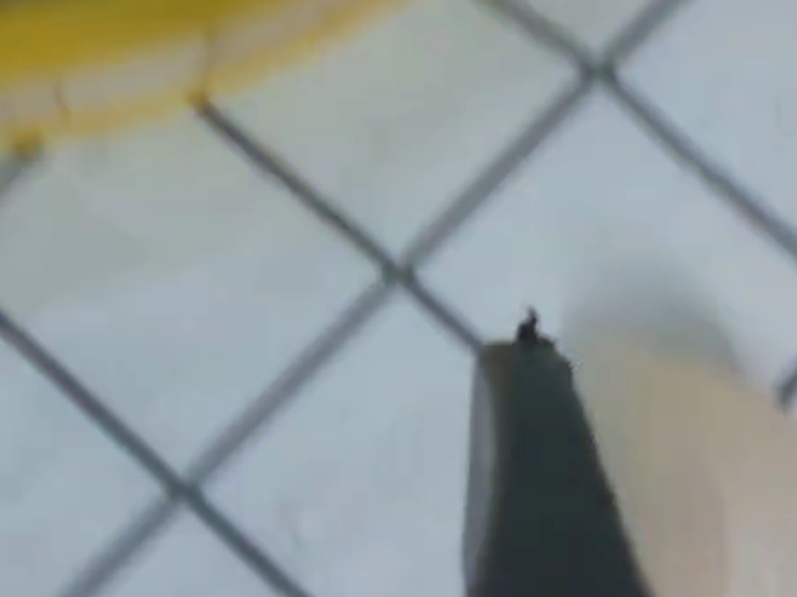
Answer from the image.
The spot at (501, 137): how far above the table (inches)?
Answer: ~0.0 inches
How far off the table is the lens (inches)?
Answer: ~8.6 inches
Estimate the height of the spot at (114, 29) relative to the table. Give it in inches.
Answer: ~2.4 inches
